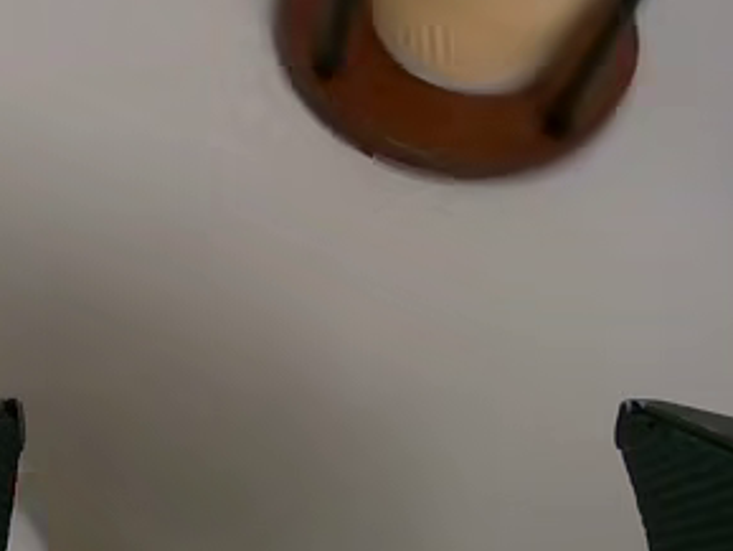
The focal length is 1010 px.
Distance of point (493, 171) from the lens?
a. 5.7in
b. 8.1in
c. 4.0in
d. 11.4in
d
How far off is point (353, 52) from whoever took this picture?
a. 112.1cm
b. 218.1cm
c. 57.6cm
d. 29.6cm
d
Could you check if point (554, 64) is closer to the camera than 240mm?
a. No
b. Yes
a
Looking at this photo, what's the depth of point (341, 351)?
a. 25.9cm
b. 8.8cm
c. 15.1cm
a
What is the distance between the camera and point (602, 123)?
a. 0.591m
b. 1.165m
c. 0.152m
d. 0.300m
d
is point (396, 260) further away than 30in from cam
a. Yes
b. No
b
